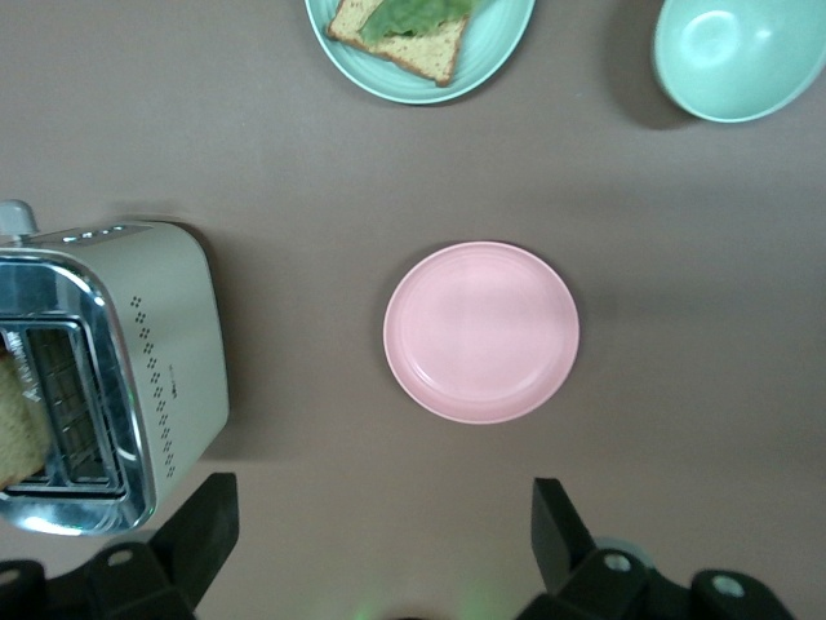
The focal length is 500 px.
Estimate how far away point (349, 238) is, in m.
0.515
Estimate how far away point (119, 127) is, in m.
0.493
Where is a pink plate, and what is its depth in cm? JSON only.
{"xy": [480, 319], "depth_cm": 53.0}
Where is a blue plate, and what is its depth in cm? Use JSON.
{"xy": [497, 26], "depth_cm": 43.7}
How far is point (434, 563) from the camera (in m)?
0.636
